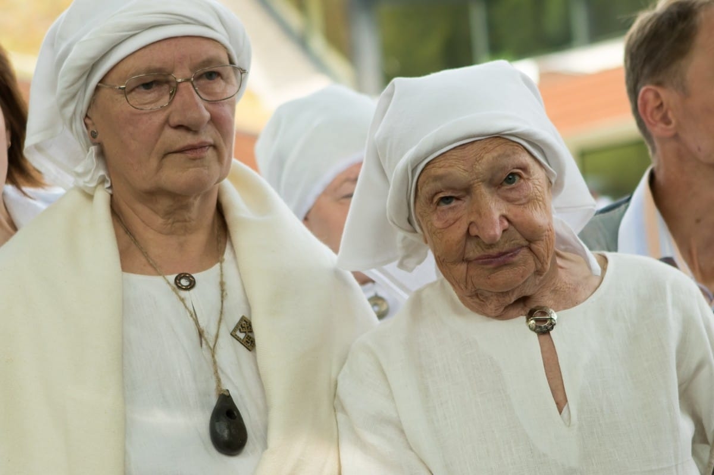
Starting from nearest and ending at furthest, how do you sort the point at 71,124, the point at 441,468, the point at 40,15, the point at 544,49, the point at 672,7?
the point at 441,468, the point at 71,124, the point at 672,7, the point at 40,15, the point at 544,49

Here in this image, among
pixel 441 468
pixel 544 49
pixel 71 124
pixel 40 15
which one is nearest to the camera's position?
pixel 441 468

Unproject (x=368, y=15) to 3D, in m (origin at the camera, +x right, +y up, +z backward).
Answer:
(0.24, 4.76, -20.38)

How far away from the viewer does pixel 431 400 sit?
9.86ft

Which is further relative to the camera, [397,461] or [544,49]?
[544,49]

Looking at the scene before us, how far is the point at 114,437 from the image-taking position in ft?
9.48

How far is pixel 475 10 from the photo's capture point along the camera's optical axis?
2000 cm

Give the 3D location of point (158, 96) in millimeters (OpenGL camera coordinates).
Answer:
(-667, 474, -3203)

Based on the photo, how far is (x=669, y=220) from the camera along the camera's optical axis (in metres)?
4.20

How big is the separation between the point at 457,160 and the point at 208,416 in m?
1.15

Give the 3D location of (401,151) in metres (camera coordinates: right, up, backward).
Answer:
(0.14, 0.27, -3.04)

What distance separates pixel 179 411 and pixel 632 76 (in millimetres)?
2633

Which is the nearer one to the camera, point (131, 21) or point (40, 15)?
point (131, 21)

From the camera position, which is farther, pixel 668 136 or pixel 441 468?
pixel 668 136

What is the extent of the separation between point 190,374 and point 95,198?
749 millimetres

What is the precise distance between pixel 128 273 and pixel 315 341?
683 millimetres

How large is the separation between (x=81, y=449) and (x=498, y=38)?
57.1 feet

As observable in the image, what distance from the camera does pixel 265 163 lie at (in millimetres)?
5035

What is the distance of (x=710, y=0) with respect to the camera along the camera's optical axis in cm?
411

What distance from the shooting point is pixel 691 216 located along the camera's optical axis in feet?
13.6

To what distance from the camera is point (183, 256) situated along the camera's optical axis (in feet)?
11.2

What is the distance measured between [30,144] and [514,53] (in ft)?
52.4

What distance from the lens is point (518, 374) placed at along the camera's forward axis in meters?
2.95
